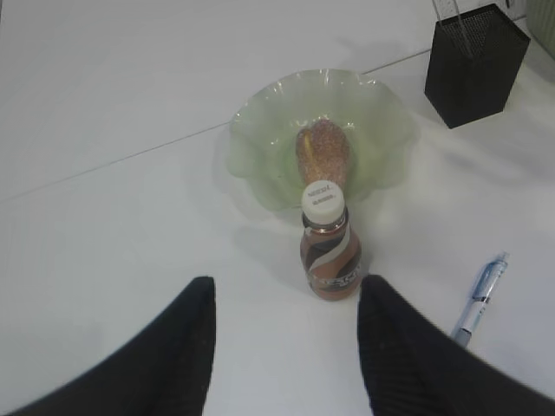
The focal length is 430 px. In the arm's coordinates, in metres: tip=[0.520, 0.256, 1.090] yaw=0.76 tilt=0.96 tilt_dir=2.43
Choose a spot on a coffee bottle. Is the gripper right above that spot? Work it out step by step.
Coffee bottle: pixel (329, 256)
Going straight down, the gripper lands: below the image
Error right in the image ≈ 0.010 m
Error up in the image ≈ 0.116 m
Image right, in the arm's axes = (cos(yaw), sin(yaw)) = (cos(0.76), sin(0.76)) = (0.725, 0.689)
Image up, in the arm's axes = (-sin(yaw), cos(yaw)) = (-0.689, 0.725)
Move = error right · image right + error up · image up = 0.010 · (0.725, 0.689) + 0.116 · (-0.689, 0.725) = (-0.073, 0.091) m
New position = tip + move = (0.520, 0.256) + (-0.073, 0.091) = (0.447, 0.347) m
Length of the move = √((-0.073)² + 0.091²) = 0.117 m
Lined up (within 0.02 m)? 0.117 ≥ 0.02, so no
